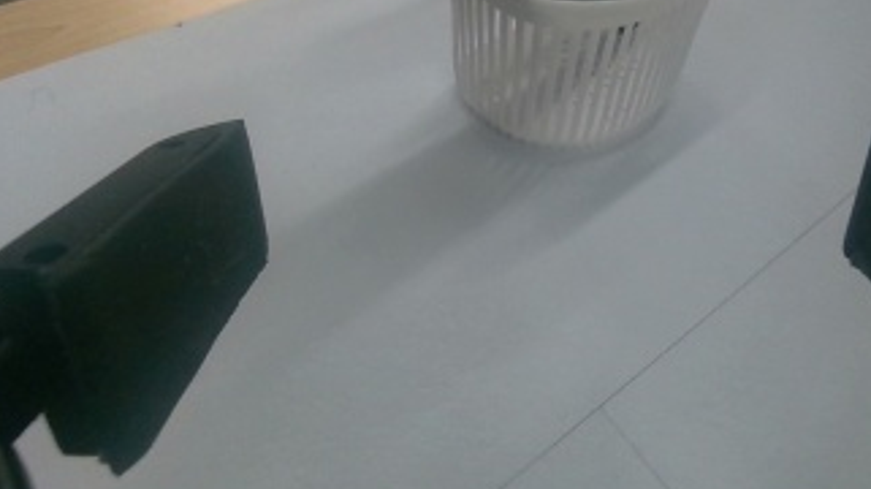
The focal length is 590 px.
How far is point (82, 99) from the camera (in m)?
0.291
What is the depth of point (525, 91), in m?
0.263
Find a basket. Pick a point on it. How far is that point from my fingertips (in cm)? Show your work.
Where the fingertips would meet: pixel (544, 170), depth ≈ 10.8 cm
Basket: pixel (582, 20), depth ≈ 22.1 cm
Forward = object depth - fingertip depth = 22.1 - 10.8 = 11.3 cm
Right of the fingertips ≈ 1.9 cm
Down from the fingertips ≈ -6.1 cm
Straight-line distance = √(forward² + right² + down²) = √(11.3² + 1.9² + (-6.1)²) = 13.0 cm
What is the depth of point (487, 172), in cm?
28.5
